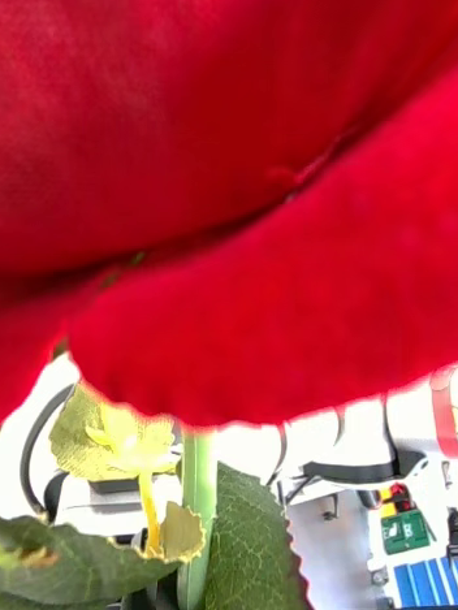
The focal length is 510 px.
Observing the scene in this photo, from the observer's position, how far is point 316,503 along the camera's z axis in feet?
12.208

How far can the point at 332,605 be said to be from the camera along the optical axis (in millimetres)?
3297

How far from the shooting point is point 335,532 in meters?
3.801

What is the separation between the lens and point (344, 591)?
11.665 ft

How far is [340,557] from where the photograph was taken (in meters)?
3.723
